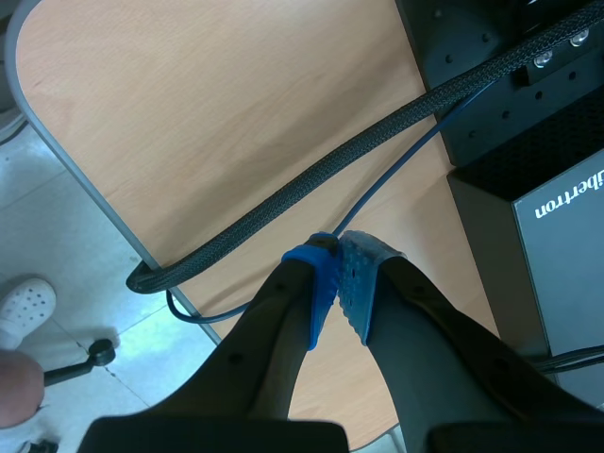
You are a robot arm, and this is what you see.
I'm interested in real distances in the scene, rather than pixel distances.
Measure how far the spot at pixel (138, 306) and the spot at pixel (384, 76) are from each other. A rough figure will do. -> approximately 102 cm
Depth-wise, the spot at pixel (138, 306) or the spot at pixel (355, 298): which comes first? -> the spot at pixel (355, 298)
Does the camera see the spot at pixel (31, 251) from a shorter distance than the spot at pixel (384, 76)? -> no
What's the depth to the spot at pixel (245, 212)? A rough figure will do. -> approximately 28 cm
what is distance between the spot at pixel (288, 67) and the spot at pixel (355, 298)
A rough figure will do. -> approximately 18 cm
